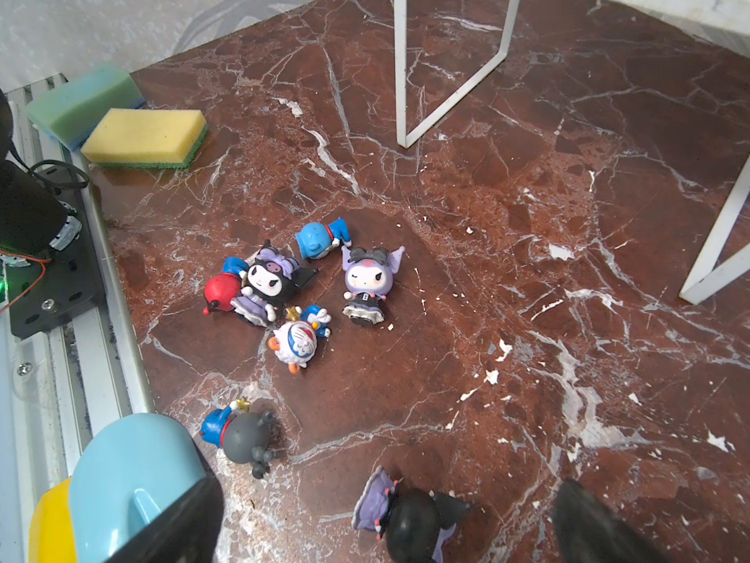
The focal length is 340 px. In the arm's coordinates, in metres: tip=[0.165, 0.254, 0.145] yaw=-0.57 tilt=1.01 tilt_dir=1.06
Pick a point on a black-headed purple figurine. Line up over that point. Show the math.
Black-headed purple figurine: at (410, 516)
Spot straight below the gripper: (396, 505)
Error right in the picture ≈ 0.008 m
Error up in the picture ≈ -0.005 m
Picture right, in the arm's axes = (cos(yaw), sin(yaw)) = (cos(-0.57), sin(-0.57)) = (0.842, -0.540)
Picture up, in the arm's axes = (-sin(yaw), cos(yaw)) = (0.540, 0.842)
Move = error right * picture right + error up * picture up = 0.008 * (0.842, -0.540) + (-0.005) * (0.540, 0.842) = (0.004, -0.009) m
Target = tip + move = (0.165, 0.254) + (0.004, -0.009) = (0.169, 0.245) m
Length of the move = sqrt(0.004^2 + (-0.009)^2) = 0.010 m
Already lined up (within 0.02 m)? 0.010 < 0.02, so yes
